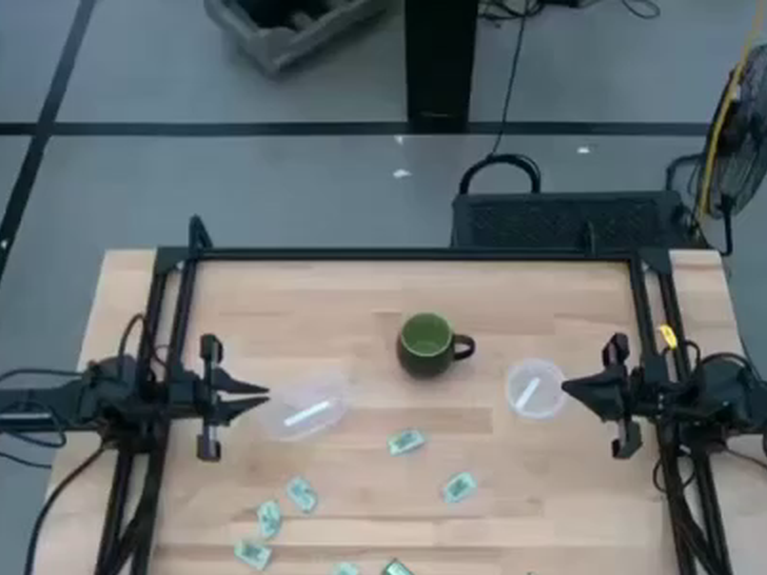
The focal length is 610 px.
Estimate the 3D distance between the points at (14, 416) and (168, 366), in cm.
26.0
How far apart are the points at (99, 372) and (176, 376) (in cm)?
9.7
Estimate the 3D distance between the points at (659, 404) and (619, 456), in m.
0.086
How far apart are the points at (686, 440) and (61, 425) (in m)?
0.950
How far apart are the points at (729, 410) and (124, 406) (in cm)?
81.8
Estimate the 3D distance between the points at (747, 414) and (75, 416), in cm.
93.9
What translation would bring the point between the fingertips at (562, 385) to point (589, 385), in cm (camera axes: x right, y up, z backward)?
3.8, 0.0, -0.3
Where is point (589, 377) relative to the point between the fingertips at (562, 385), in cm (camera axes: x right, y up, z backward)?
3.7, 1.1, 0.0
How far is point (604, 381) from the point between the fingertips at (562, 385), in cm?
5.8
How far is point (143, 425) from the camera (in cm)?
93.1
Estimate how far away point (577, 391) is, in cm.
84.2
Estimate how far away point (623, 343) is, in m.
0.868
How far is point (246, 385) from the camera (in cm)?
87.6
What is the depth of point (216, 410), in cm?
84.8
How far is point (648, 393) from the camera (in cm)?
80.5
